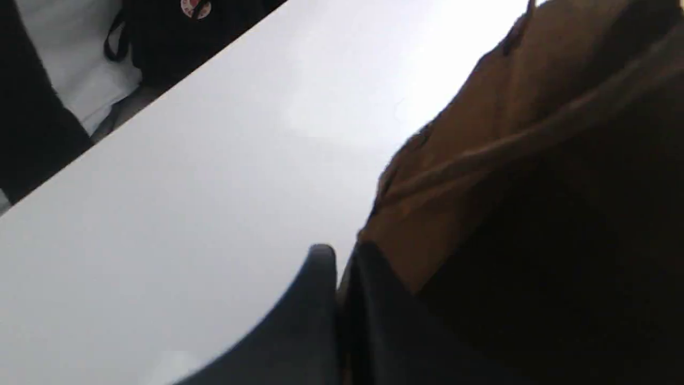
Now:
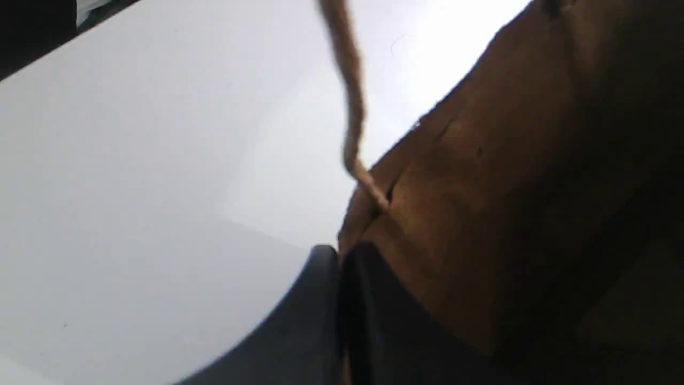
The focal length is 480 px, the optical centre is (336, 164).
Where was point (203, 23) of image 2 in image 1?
[216, 111]
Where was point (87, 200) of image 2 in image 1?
[120, 294]
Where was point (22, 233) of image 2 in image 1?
[61, 333]
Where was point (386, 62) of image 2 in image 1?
[393, 125]
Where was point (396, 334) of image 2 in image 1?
on the gripper
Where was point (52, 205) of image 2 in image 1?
[87, 303]
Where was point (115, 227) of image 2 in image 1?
[148, 318]
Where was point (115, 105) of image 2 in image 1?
[140, 198]
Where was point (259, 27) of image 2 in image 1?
[269, 107]
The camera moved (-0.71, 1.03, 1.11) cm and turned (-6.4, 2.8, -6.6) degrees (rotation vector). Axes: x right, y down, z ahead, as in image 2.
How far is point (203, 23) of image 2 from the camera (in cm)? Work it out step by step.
Same point in image 1: (216, 111)
Lens distortion: small
Corrected for the turn = (216, 111) rotated by (6.4, -2.8, 6.6) degrees = (198, 39)
Parallax in y = 39 - 23 = 16 px
Pixels from centre = 39 - 164 = -125 px
Depth = (focal length * move down - pixels from centre * move ahead) / parallax = (480 * 1.03 - (-125) * 1.11) / 16 = (494.4 - (-138.75)) / 16 = 633.15 / 16 = 39.6 cm
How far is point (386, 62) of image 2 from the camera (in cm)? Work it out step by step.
Same point in image 1: (393, 125)
Lens distortion: small
Corrected for the turn = (393, 125) rotated by (6.4, -2.8, 6.6) degrees = (377, 76)
Parallax in y = 76 - 62 = 14 px
Pixels from centre = 76 - 164 = -88 px
Depth = (focal length * move down - pixels from centre * move ahead) / parallax = (480 * 1.03 - (-88) * 1.11) / 14 = (494.4 - (-97.68)) / 14 = 592.08 / 14 = 42.3 cm
